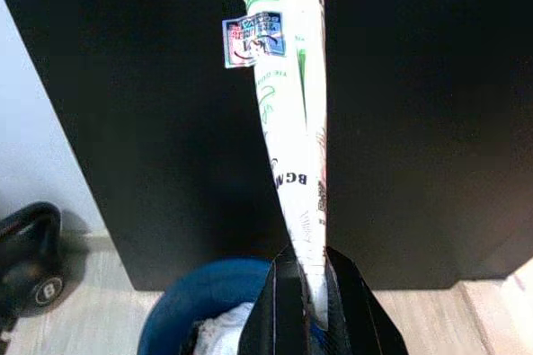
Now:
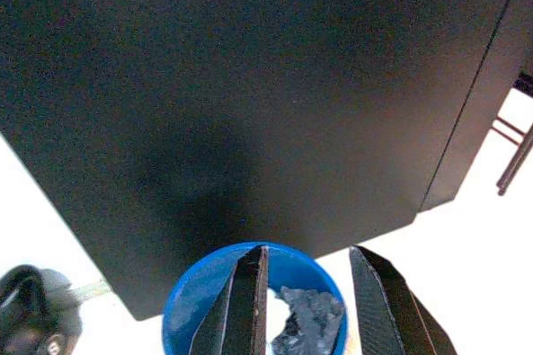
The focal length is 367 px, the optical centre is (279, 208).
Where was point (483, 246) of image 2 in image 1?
[519, 341]
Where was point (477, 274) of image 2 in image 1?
out of view
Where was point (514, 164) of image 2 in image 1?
out of view
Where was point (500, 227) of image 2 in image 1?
out of view
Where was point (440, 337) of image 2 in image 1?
on the gripper
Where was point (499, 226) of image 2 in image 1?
out of view
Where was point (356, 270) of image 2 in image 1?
on the gripper
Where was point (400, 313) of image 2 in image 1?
on the gripper
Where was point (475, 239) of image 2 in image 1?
[514, 331]
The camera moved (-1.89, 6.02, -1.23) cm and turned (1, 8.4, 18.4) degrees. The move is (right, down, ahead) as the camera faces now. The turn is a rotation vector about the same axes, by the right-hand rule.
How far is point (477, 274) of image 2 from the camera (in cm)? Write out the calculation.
Same point in image 1: out of view, so can't triangulate
Depth ≈ 95.8 cm
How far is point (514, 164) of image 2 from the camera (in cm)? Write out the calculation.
Same point in image 1: out of view, so can't triangulate
Depth ≈ 103.2 cm
